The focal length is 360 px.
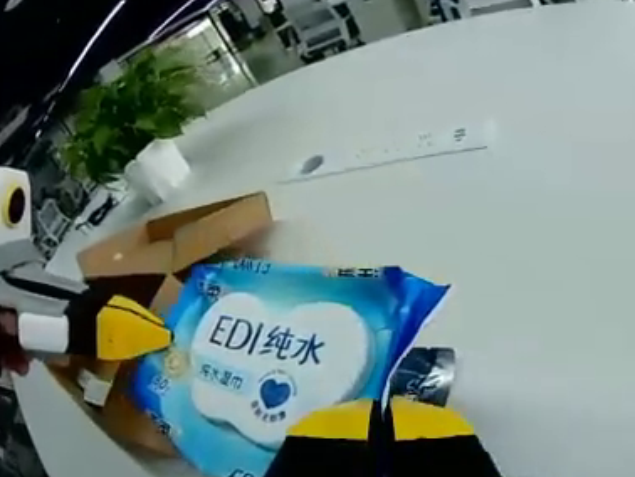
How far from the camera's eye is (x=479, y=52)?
0.519m

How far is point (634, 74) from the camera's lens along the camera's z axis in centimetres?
28.9

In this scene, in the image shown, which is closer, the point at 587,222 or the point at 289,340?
the point at 289,340

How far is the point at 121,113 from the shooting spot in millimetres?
639

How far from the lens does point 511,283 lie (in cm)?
22.7

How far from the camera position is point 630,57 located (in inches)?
12.37

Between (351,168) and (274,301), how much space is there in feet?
0.969

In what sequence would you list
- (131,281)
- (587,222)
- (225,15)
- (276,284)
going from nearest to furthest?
(276,284)
(587,222)
(131,281)
(225,15)

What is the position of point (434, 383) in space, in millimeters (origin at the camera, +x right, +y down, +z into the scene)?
(73, 95, 207)

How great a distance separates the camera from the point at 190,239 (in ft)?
1.033

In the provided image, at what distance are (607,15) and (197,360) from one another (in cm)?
86.4

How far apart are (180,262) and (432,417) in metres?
0.273

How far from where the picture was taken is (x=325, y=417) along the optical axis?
0.312 ft

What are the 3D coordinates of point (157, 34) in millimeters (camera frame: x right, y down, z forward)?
(-3154, -3703, 5297)

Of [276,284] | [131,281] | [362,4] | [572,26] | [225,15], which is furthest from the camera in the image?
[225,15]

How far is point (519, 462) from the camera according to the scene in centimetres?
14.6

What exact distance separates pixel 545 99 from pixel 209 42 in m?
6.520

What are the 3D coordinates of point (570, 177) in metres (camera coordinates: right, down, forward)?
(0.225, -0.058, 0.256)

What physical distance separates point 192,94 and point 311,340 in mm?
748

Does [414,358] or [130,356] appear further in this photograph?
[414,358]

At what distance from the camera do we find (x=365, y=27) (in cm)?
272.8

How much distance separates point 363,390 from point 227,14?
6.597 m

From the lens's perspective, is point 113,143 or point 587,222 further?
point 113,143
